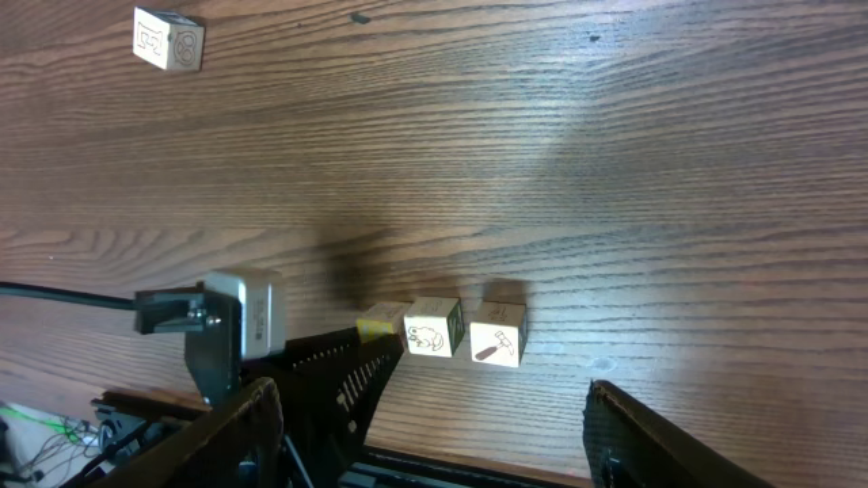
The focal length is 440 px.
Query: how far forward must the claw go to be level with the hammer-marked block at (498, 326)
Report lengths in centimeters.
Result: approximately 15.1 cm
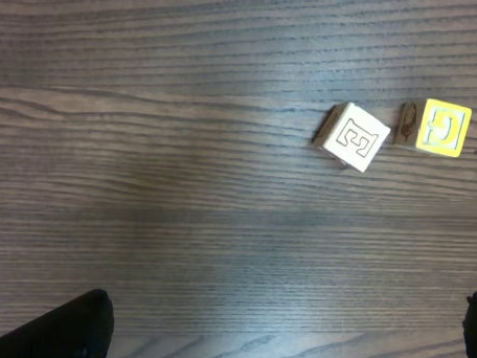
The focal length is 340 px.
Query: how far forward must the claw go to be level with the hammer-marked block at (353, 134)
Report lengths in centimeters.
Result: approximately 11.9 cm
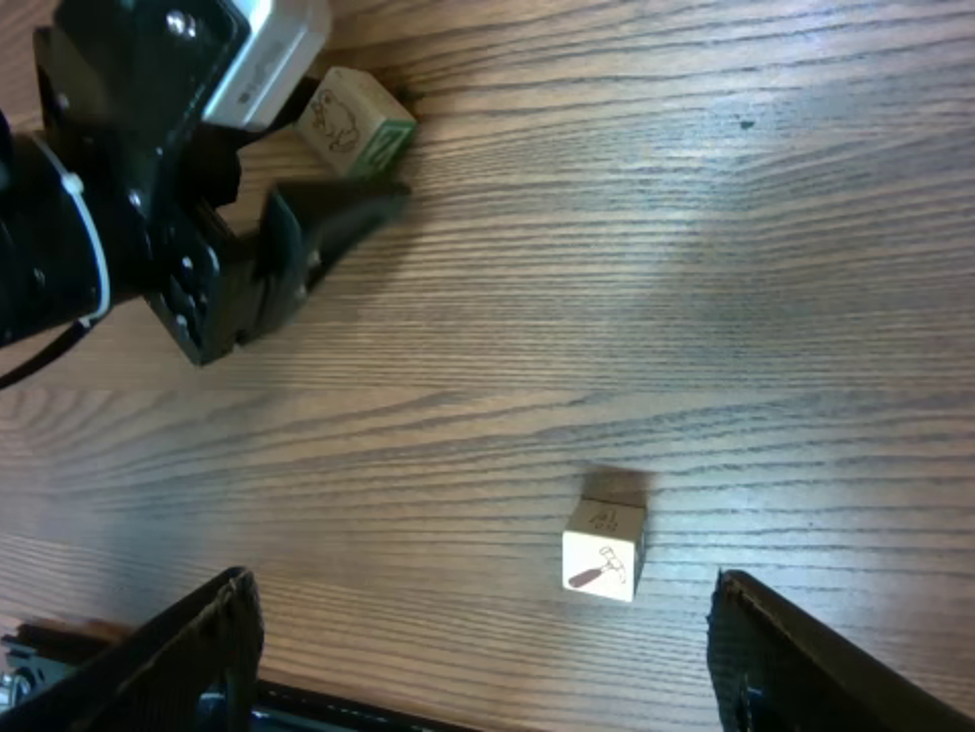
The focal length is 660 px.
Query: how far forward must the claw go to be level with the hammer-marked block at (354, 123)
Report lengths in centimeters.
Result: approximately 19.9 cm
